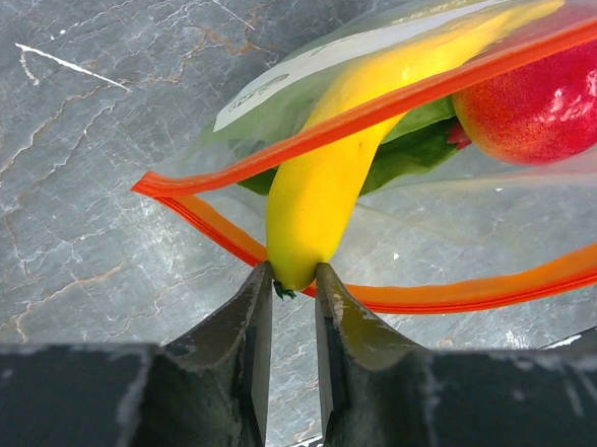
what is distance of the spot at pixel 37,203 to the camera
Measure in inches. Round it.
10
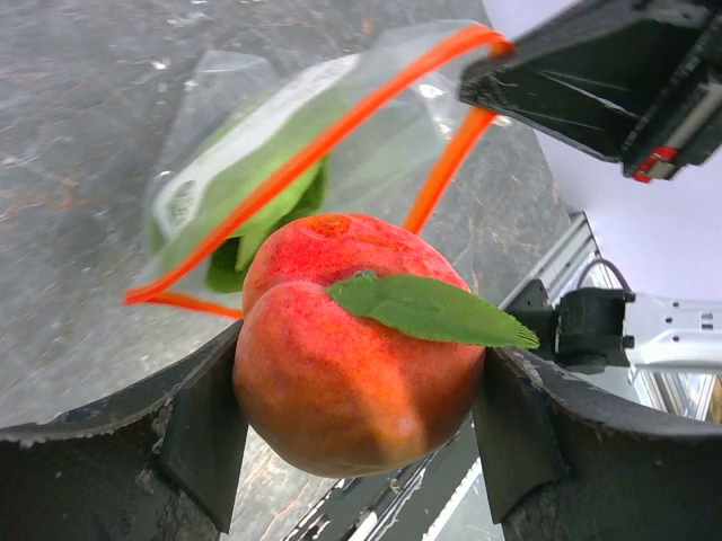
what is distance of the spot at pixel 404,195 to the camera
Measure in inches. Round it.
19
